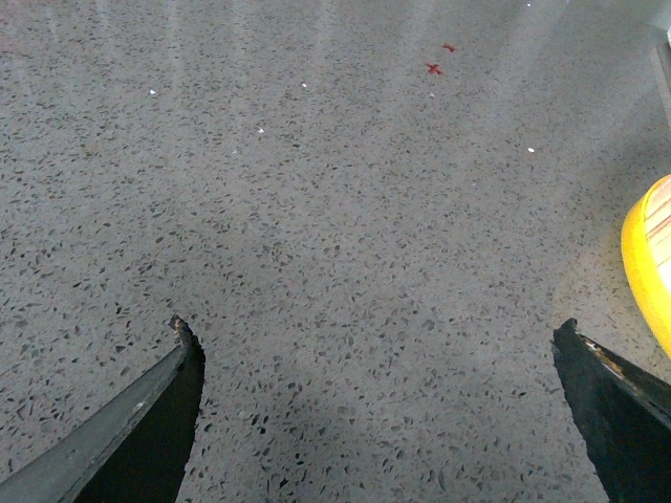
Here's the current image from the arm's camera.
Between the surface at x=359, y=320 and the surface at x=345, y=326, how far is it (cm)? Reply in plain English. The straight-line distance between the surface at x=345, y=326 and the surface at x=359, y=320 is 0.7 cm.
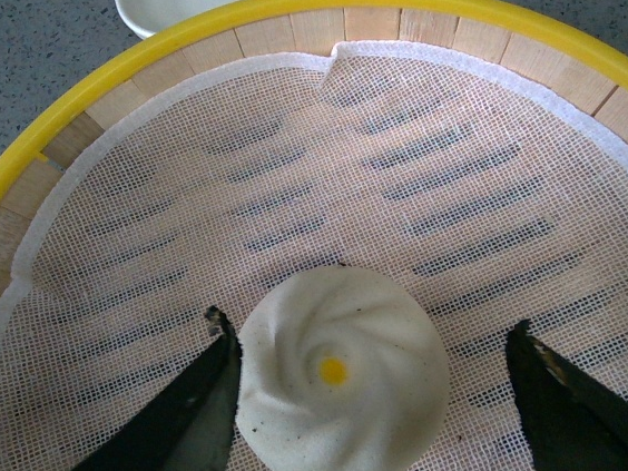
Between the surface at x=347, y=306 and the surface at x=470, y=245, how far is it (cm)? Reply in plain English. The straight-line distance between the surface at x=470, y=245 and the surface at x=347, y=306 is 5.5 cm.
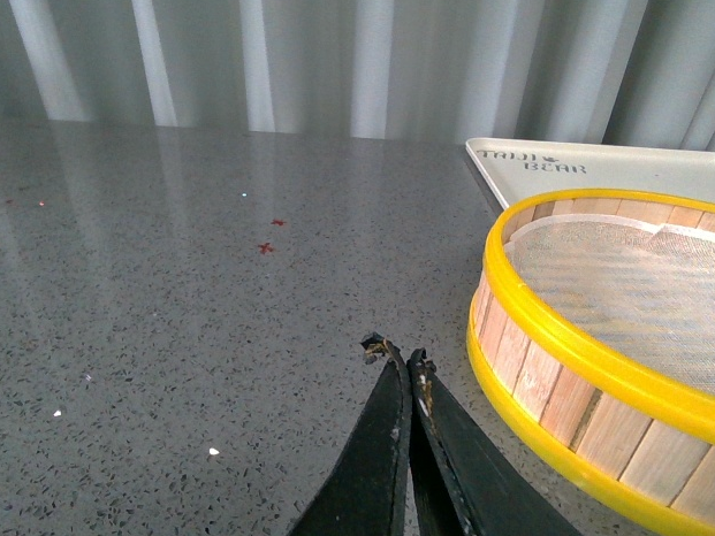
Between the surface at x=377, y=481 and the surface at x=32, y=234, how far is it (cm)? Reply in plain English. The straight-line distance between the surface at x=32, y=234 and the surface at x=377, y=481 is 41.6 cm.
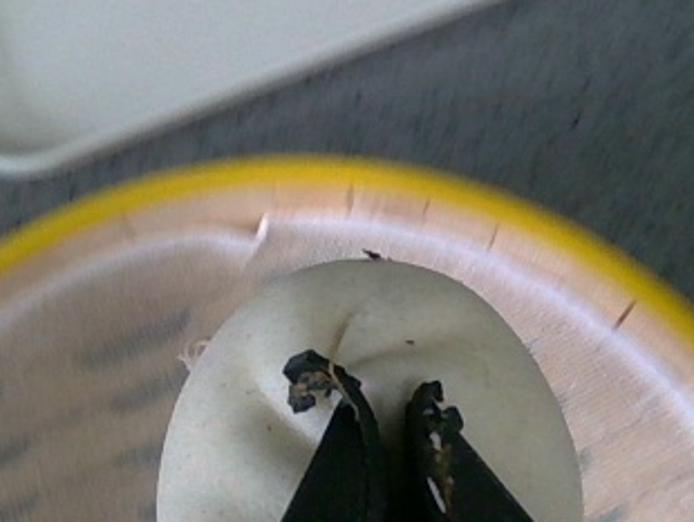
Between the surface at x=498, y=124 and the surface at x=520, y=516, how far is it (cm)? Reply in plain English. The straight-line distance between the surface at x=520, y=516 and the surface at x=498, y=124 is 20.8 cm.
